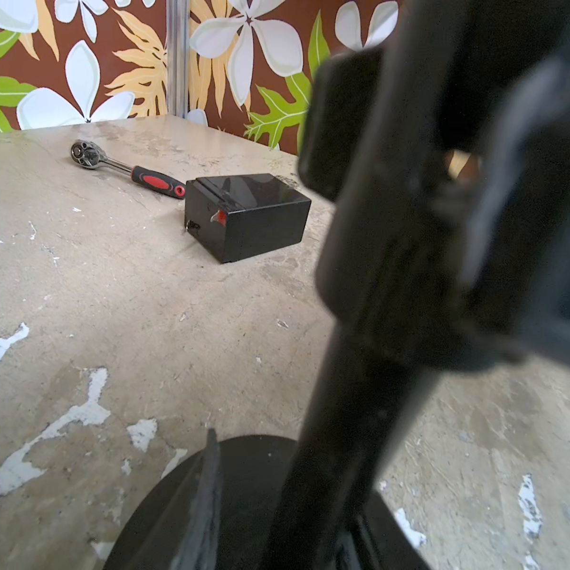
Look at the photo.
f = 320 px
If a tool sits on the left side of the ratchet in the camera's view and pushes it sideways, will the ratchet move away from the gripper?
no

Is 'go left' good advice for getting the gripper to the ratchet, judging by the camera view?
yes

